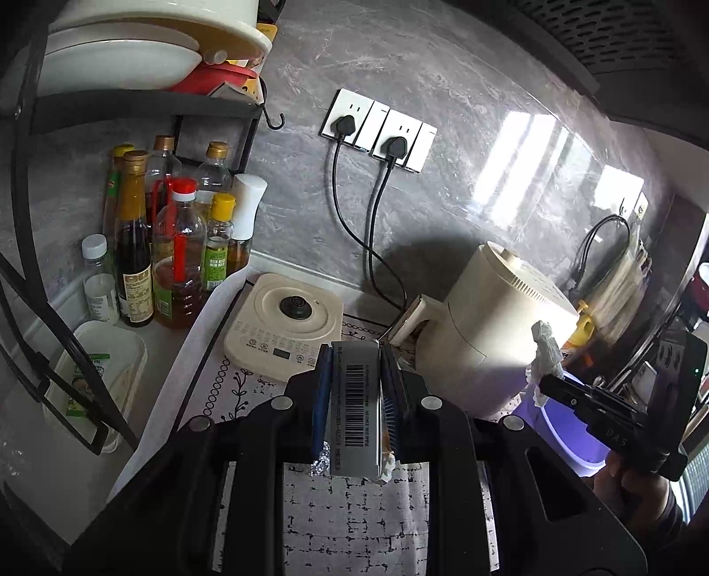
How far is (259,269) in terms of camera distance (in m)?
0.517

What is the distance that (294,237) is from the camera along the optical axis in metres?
0.498

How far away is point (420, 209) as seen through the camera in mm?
471

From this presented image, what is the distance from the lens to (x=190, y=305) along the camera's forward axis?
346 millimetres

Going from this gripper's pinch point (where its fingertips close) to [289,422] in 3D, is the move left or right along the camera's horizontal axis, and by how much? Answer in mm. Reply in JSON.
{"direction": "left", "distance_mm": 19}

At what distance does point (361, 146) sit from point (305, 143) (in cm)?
9.4

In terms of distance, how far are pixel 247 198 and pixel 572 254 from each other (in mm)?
711

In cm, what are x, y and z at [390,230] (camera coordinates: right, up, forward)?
(6.7, 9.8, 49.3)

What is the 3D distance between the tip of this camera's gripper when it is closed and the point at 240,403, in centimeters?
25.6

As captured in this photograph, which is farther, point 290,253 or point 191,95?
point 290,253

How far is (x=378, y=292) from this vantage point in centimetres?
54.1

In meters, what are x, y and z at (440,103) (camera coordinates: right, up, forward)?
(0.145, 0.302, 0.367)

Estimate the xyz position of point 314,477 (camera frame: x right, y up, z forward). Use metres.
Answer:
(-0.046, -0.228, 0.259)

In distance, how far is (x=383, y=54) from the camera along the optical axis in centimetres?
32.4

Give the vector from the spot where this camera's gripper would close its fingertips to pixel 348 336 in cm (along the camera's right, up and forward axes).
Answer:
(-1.0, -6.2, 36.6)

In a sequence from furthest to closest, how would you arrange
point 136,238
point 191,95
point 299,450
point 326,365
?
point 136,238
point 191,95
point 326,365
point 299,450

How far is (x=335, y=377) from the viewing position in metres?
0.111

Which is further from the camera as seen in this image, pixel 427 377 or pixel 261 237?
pixel 261 237

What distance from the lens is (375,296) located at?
0.556 m

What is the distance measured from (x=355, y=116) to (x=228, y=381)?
43.9 centimetres

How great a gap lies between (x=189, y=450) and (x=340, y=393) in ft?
0.213

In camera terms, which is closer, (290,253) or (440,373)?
(440,373)

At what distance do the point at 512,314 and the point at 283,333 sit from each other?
33.4cm

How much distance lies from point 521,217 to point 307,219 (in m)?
0.425

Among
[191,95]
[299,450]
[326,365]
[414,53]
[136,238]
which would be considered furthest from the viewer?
[414,53]

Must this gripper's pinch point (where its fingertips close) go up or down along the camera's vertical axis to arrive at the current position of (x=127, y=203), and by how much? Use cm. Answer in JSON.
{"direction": "up", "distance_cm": 12.9}

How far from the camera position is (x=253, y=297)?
0.440 metres
